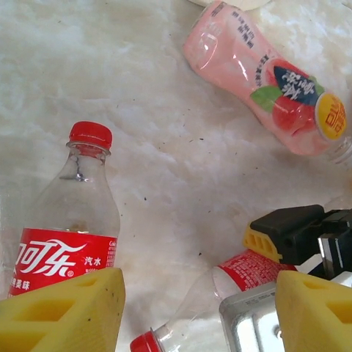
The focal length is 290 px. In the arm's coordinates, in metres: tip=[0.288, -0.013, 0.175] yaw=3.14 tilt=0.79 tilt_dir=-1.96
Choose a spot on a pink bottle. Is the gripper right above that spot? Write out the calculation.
Pink bottle: pixel (262, 81)
Going straight down, the gripper lands at: (130, 266)
Gap right in the image ~ 0.102 m
Gap up in the image ~ 0.166 m
Image right, in the arm's axes = (cos(yaw), sin(yaw)) = (cos(3.14), sin(3.14)) = (-1.000, 0.002)
Image up, in the arm's axes = (-sin(yaw), cos(yaw)) = (-0.002, -1.000)
Move = gap right * image right + gap up * image up = 0.102 * (-1.000, 0.002) + 0.166 * (-0.002, -1.000) = (-0.102, -0.166) m
Target = tip + move = (0.288, -0.013) + (-0.102, -0.166) = (0.186, -0.179) m
Distance to move = sqrt((-0.102)**2 + (-0.166)**2) = 0.195 m
Lined up (within 0.02 m)? 0.195 >= 0.02, so no
